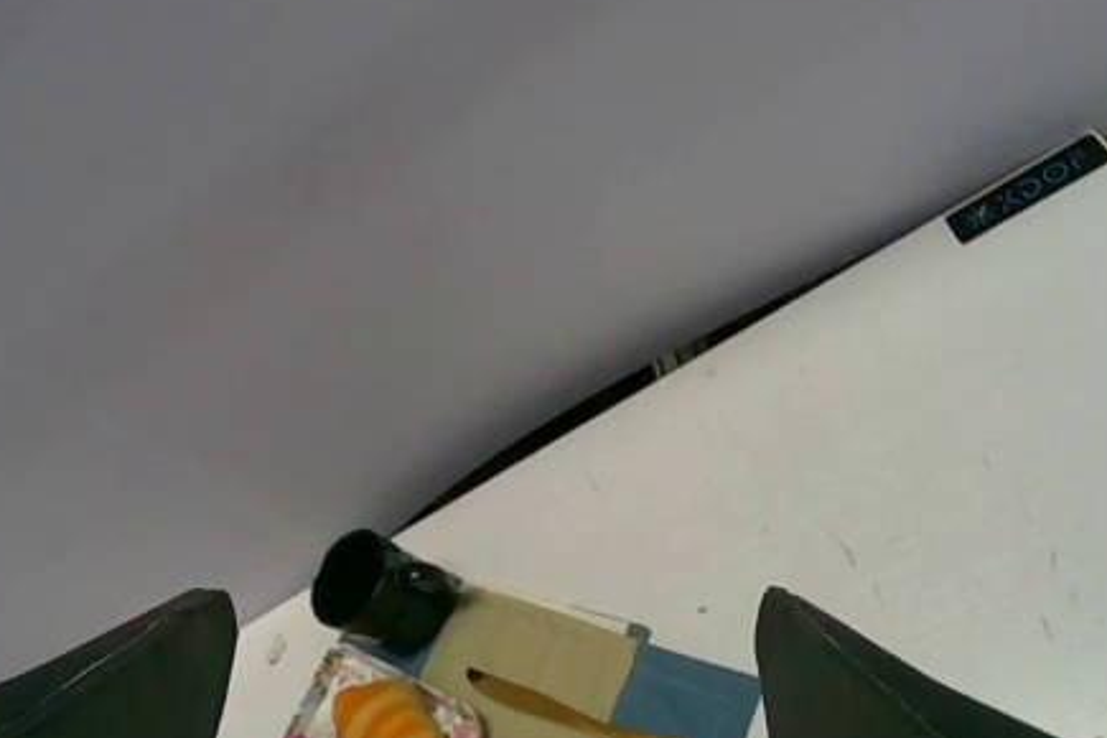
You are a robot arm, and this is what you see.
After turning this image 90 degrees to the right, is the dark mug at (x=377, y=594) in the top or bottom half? Top
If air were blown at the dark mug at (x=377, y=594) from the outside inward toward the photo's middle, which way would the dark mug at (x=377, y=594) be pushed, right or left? Right
